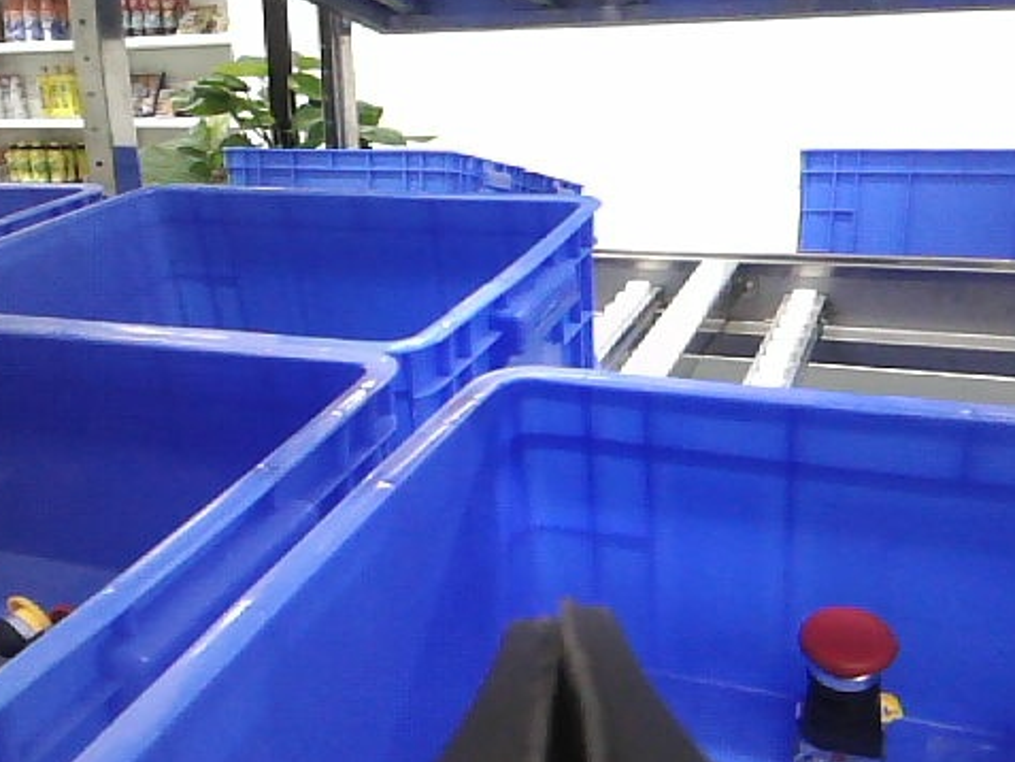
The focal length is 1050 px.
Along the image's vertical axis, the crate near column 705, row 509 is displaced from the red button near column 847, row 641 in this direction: up.
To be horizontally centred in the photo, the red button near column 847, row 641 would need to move left.
